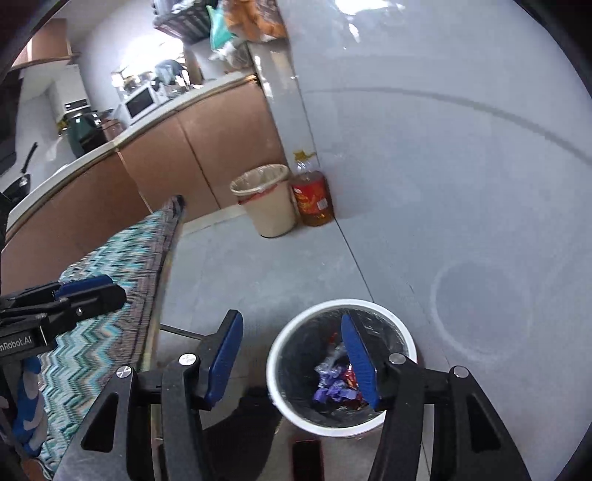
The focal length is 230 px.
Depth-wise, point column 244, row 231 or the trash at column 335, row 385: which comes first?
Answer:
The trash at column 335, row 385
Can you estimate how far the cloth at column 136, row 261 is from the trash at column 335, row 385?
Answer:
47.0 centimetres
Give an estimate of the distance between point column 239, row 246 and point column 244, row 231.
Answer:
11.8 centimetres
closest to cam between point column 141, row 223 and the cloth at column 136, row 261?
Answer:
The cloth at column 136, row 261
distance from camera to point column 126, row 281?
Answer:
30.7 centimetres
Compute the depth difference, point column 239, row 246 minus point column 347, row 368.
Answer:
69.4 centimetres
For this image, determine the depth of point column 302, row 185.
Answer:
95.2 centimetres
Find the distance between point column 159, row 106 and the camera.
Answer:
121.5 centimetres
